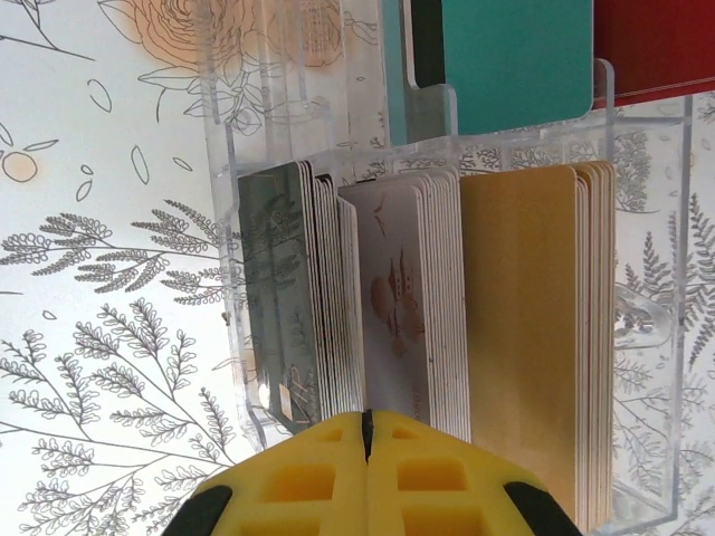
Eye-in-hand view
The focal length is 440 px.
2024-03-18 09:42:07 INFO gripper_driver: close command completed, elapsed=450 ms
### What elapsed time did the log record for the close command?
450 ms

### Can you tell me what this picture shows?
A yellow gripper is positioned over a clear plastic holder containing stacks of cards, set on a white surface with a botanical print.

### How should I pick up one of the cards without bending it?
Grip it gently by its edges

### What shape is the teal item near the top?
Rectangular with rounded corners

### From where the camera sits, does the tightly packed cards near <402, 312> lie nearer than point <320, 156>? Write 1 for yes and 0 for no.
1

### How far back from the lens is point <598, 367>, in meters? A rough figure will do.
0.10 m

